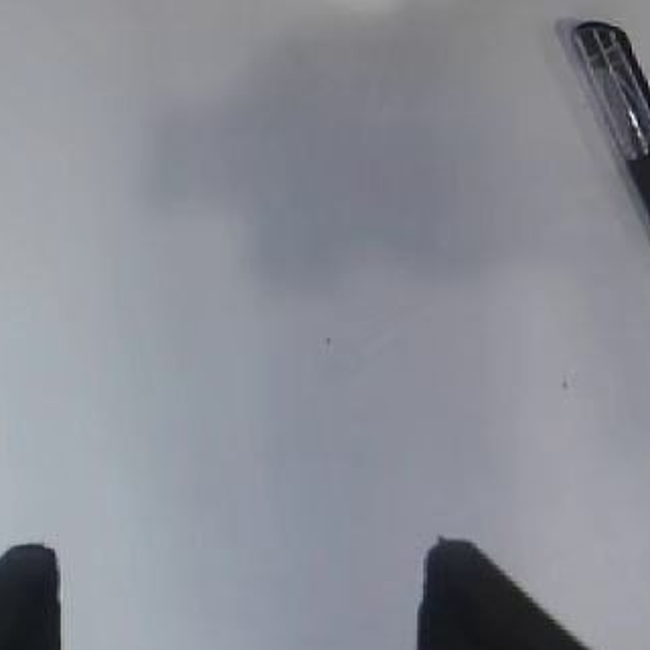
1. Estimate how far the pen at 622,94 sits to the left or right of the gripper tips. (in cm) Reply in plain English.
To be in line with the pen at 622,94, the fingertips should slide 10.4 cm right.
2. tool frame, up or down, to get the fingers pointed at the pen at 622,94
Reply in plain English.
In the end effector's frame, pointing straight at the pen at 622,94 requires the gripper to move up.
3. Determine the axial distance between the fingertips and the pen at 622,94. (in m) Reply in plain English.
The axial distance from the jaws to the pen at 622,94 is 0.176 m.
